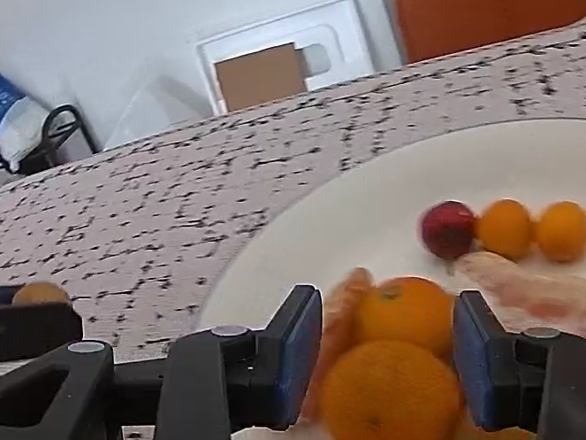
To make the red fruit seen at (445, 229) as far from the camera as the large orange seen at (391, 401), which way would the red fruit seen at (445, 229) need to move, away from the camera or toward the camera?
toward the camera
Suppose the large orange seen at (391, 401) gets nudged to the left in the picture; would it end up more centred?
yes
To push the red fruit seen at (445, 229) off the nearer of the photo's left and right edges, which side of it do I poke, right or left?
left
